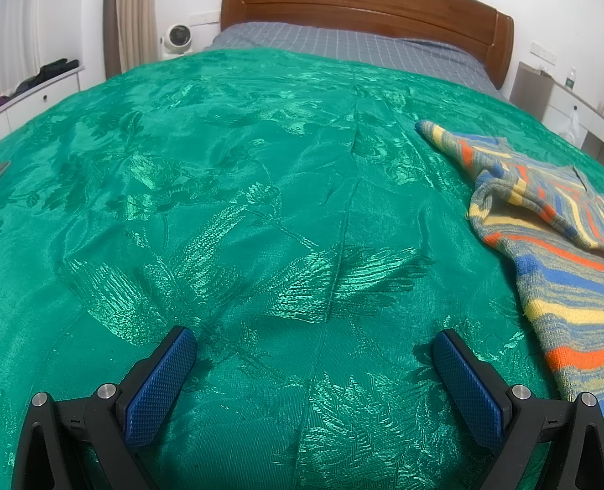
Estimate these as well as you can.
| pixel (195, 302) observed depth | 10 centimeters |
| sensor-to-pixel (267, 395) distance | 8 centimeters |
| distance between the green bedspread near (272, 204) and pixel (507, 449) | 14 centimeters |
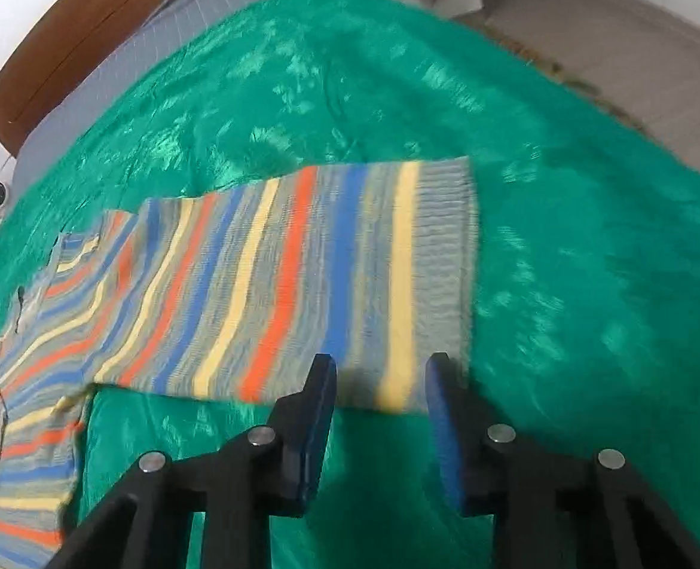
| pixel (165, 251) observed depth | 23 centimeters |
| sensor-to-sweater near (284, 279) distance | 17 centimeters |
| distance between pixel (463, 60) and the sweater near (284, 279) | 20 centimeters |
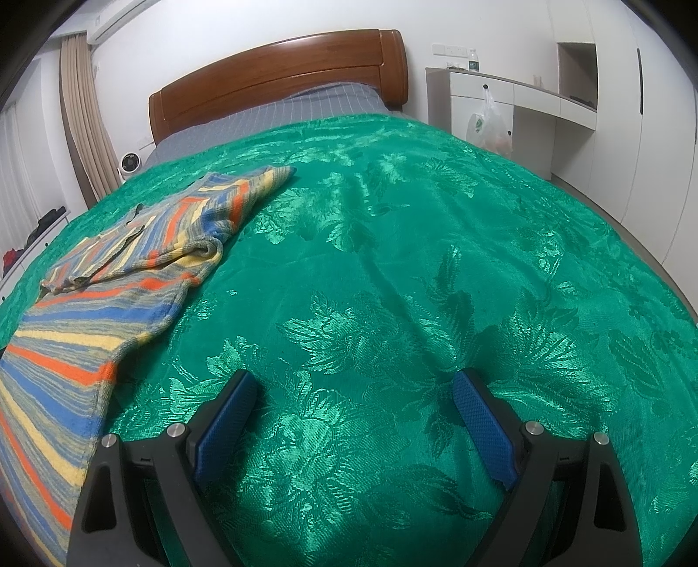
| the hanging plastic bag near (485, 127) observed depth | 114 centimeters |
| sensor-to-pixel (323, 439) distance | 9 centimeters |
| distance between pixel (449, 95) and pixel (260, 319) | 162 centimeters |
